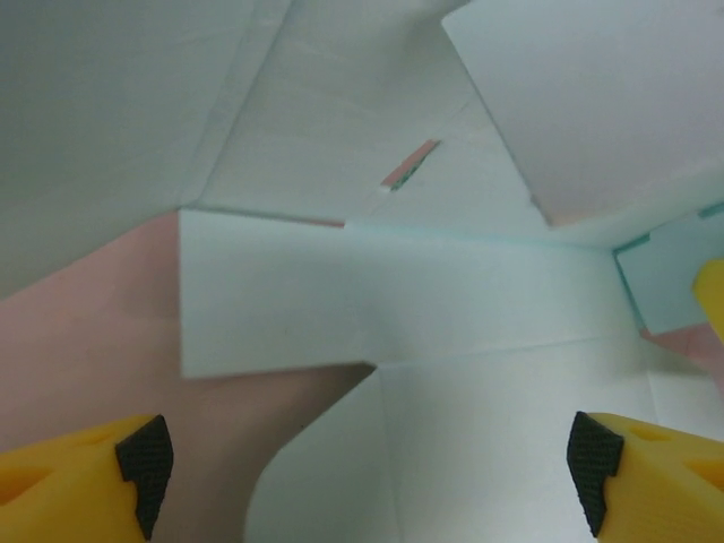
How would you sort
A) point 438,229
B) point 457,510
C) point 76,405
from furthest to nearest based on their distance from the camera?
point 438,229
point 457,510
point 76,405

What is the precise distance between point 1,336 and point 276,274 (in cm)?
6.2

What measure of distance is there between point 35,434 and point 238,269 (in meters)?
0.06

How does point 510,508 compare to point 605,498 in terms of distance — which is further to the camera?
point 510,508

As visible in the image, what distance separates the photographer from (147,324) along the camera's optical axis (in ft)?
0.36

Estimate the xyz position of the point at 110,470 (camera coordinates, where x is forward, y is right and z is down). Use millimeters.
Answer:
(74, -42, 33)

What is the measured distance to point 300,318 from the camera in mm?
121

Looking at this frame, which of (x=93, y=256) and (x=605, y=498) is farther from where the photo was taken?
(x=93, y=256)

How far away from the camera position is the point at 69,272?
0.345 feet

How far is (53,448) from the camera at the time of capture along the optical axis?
0.08m

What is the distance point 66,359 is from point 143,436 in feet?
0.11

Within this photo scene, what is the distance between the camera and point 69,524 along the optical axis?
0.06 m

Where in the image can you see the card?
[453, 306]

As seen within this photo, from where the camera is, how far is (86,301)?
0.345ft

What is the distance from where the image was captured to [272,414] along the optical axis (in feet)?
0.39

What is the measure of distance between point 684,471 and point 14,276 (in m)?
0.14

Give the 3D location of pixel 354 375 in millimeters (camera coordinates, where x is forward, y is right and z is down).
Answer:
(132, -2, 31)

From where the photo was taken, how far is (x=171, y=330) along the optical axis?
0.368ft
